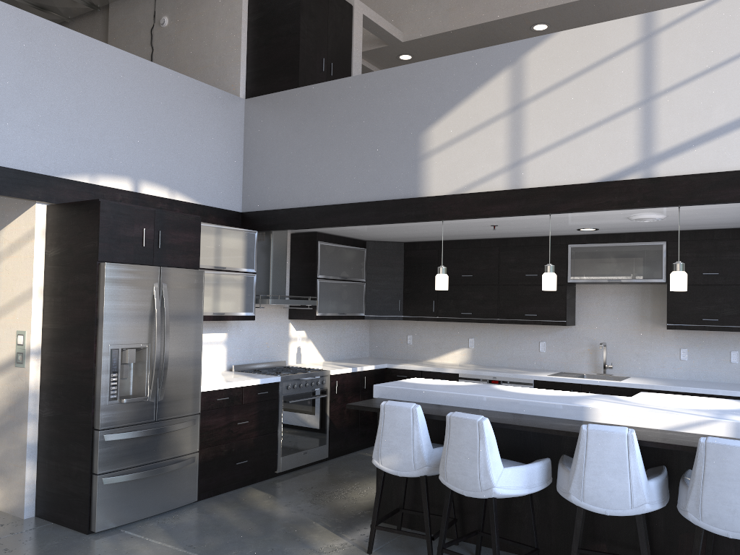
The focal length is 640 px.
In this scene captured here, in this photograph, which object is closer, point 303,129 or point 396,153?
point 396,153

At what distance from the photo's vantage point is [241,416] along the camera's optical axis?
5.24m

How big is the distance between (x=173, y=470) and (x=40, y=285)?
1618 mm

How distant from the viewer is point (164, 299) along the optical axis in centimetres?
452

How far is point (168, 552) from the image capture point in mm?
3886

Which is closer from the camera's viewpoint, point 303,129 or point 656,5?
point 303,129

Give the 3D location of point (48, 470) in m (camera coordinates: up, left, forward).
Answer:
(-1.26, 2.21, 4.41)

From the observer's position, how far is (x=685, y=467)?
137 inches

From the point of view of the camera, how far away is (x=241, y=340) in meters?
6.18

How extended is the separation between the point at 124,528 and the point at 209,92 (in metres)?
3.72

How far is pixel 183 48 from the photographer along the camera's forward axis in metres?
6.66

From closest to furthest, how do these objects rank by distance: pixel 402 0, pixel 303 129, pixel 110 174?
pixel 110 174
pixel 303 129
pixel 402 0

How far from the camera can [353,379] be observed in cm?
661

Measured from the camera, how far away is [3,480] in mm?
4578

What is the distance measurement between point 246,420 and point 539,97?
3401 millimetres

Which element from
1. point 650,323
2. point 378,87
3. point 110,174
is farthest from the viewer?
point 650,323

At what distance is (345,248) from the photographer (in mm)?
7025

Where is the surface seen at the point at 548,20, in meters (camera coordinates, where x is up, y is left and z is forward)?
(2.84, -1.90, 6.83)

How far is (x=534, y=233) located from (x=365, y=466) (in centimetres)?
282

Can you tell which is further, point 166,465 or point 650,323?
point 650,323

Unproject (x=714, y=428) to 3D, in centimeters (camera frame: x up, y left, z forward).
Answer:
(-75, -184, 342)

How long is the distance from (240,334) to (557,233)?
10.7ft

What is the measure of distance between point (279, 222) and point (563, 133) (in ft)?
8.60
